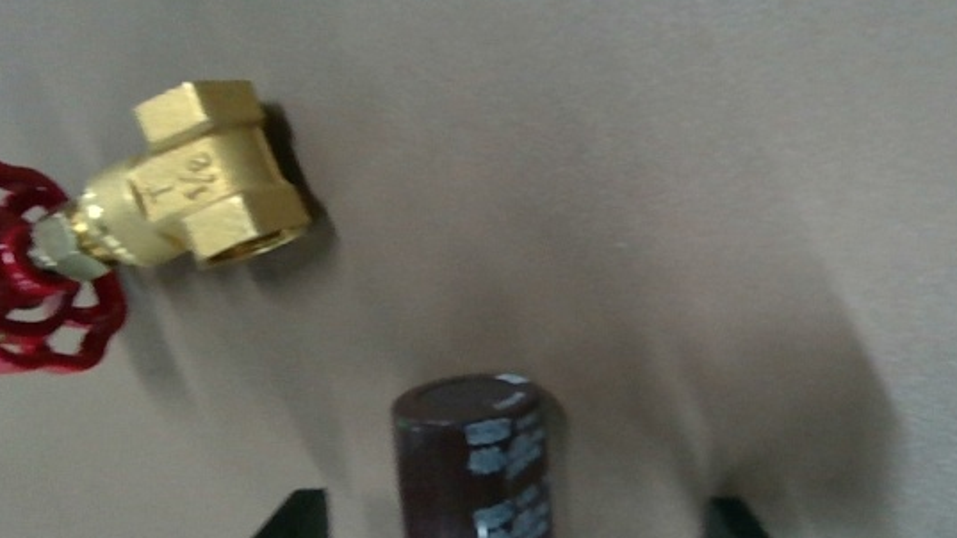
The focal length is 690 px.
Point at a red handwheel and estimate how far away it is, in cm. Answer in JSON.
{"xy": [32, 293], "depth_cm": 14.9}
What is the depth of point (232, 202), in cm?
13.6
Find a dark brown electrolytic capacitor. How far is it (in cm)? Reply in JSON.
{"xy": [482, 526], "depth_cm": 12.8}
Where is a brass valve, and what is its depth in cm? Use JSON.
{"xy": [198, 179], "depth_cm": 13.7}
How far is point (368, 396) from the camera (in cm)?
16.2
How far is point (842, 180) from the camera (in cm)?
12.6
